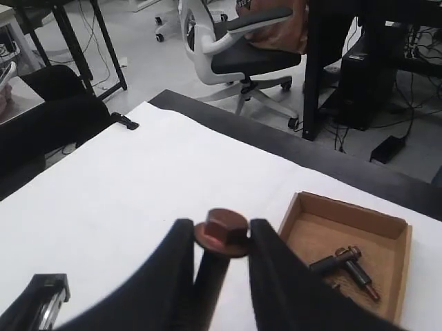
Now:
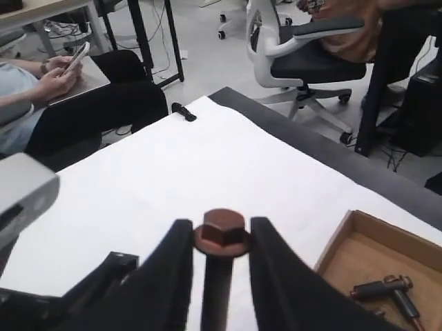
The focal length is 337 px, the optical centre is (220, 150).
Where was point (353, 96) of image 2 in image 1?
[294, 83]
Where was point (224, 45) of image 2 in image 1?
[163, 47]
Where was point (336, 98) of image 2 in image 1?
[279, 86]
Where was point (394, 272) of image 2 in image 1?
[343, 244]
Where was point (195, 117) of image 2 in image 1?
[137, 125]
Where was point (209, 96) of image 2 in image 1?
[149, 101]
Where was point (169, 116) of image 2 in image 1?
[110, 128]
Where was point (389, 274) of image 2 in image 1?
[340, 247]
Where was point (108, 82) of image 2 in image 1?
[43, 101]
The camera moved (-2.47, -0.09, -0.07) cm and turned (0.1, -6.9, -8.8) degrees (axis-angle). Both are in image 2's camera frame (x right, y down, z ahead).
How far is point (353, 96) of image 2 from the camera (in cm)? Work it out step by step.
Same point in image 1: (294, 83)
Lens distortion: small
Without the rotation = (294, 83) rotated by (-0.1, 6.9, 8.8) degrees = (348, 97)
Disparity in x = 348 - 353 = -5 px, too small to triangulate
Estimated depth ≈ 196.1 cm
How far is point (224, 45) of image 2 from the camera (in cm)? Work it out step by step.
Same point in image 1: (163, 47)
Lens distortion: small
Without the rotation = (163, 47) rotated by (-0.1, 6.9, 8.8) degrees = (220, 44)
Disparity in x = 220 - 224 = -4 px, too small to triangulate
Estimated depth ≈ 263.7 cm
